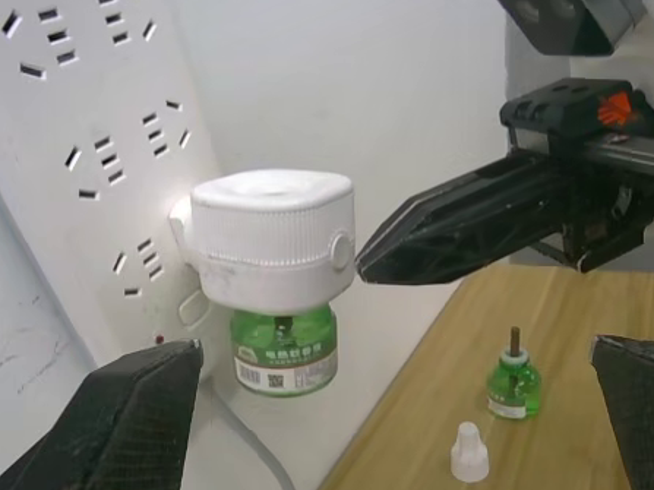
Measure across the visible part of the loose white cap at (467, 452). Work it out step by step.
Physical size: about 2.6 cm
Opposite edges: (451, 452), (487, 452)
Size in the image = 487 - 451 = 36 px
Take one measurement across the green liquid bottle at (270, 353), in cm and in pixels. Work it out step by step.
Physical size: about 4.1 cm
Opposite edges: (233, 356), (337, 348)
Size in the image = sqrt((337 - 233)^2 + (356 - 348)^2) = 104 px
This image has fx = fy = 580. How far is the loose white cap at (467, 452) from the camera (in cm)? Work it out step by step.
Depth = focal length * physical size / size in the image = 580 * 2.6 / 36 = 41.9 cm
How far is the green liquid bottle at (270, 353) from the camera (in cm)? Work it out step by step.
Depth = focal length * physical size / size in the image = 580 * 4.1 / 104 = 22.9 cm
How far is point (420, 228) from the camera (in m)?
0.183
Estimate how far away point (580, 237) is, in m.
0.201
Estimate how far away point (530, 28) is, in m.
0.191
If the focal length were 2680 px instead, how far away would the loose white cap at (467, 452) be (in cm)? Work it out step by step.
Depth = focal length * physical size / size in the image = 2680 * 2.6 / 36 = 193.6 cm
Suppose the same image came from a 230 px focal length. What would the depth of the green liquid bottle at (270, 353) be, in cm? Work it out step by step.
Depth = focal length * physical size / size in the image = 230 * 4.1 / 104 = 9.1 cm
